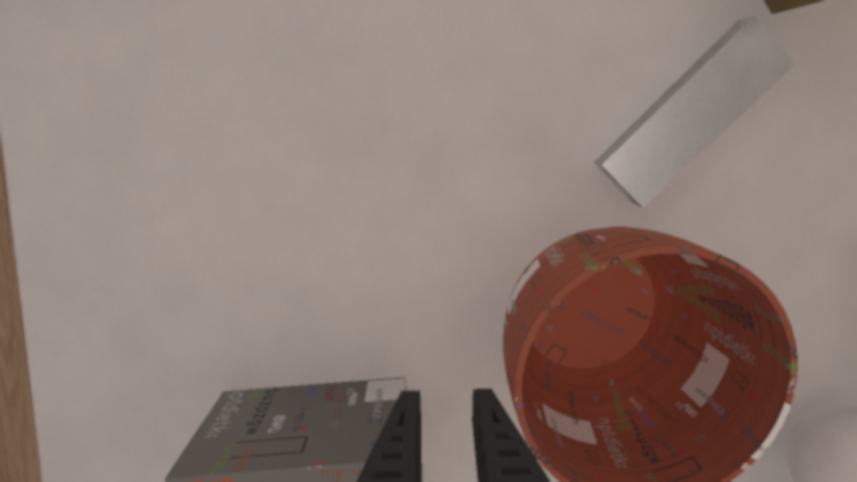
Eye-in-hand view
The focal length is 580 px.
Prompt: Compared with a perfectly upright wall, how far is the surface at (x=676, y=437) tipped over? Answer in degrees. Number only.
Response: 4

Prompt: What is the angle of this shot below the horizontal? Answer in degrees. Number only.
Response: 77

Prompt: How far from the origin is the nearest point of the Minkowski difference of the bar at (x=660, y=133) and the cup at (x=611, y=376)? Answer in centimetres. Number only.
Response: 1.0

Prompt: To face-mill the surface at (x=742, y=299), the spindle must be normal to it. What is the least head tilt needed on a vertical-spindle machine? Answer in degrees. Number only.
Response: 87

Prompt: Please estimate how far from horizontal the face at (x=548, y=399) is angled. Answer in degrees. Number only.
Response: 76

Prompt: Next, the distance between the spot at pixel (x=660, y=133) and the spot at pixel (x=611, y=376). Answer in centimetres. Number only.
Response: 8.9

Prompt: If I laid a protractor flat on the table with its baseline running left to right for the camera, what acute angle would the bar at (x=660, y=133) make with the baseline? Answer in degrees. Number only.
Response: 46

